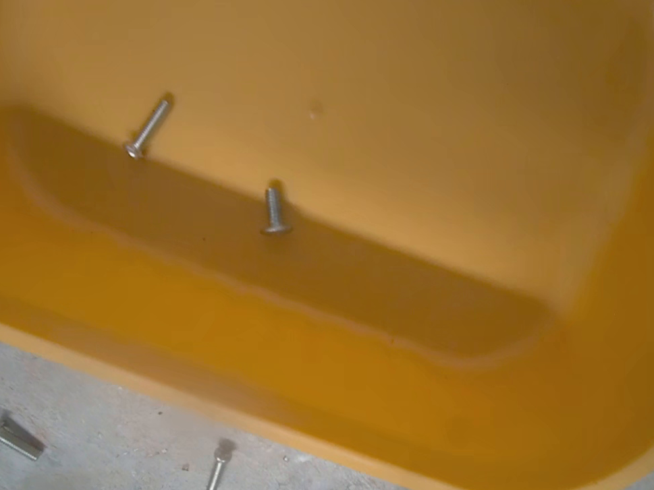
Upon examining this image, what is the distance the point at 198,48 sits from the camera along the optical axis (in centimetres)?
16.8

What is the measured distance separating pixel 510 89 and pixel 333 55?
0.204ft

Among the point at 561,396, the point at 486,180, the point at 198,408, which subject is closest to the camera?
the point at 198,408

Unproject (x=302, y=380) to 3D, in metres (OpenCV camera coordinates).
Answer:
(-0.008, 0.041, 0.140)

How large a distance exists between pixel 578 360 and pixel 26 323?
0.172 metres

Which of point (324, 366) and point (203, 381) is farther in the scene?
point (324, 366)

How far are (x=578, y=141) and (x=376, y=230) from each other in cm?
7.5

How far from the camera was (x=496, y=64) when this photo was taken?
0.162 meters

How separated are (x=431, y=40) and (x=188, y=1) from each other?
84mm

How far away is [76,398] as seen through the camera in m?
0.199

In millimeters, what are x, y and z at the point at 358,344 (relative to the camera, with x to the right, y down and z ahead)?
(12, 36, 172)

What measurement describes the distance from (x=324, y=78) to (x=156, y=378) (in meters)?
0.109

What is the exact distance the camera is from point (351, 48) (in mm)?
165

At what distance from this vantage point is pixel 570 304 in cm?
16.8

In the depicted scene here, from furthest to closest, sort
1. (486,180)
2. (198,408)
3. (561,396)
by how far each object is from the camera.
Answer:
(486,180) > (561,396) > (198,408)

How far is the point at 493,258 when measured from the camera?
0.172 m

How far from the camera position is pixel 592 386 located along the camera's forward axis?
0.139 m

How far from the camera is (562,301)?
0.170 metres

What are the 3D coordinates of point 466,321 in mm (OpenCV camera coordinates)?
(54, 29, 176)

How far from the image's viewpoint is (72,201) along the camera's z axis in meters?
0.181

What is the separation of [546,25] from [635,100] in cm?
3.9

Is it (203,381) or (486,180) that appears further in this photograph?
(486,180)

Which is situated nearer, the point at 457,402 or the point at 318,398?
the point at 318,398
